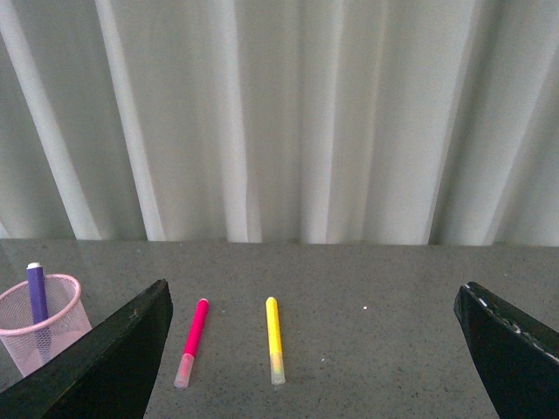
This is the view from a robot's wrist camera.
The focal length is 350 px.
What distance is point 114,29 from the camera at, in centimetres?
45.9 centimetres.
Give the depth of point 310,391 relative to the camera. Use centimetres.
38.5 centimetres.
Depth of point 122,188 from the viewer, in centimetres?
66.1 centimetres.
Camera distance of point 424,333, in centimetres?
45.4 centimetres.
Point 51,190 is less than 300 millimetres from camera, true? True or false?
False.
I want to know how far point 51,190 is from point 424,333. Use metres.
0.681 metres.
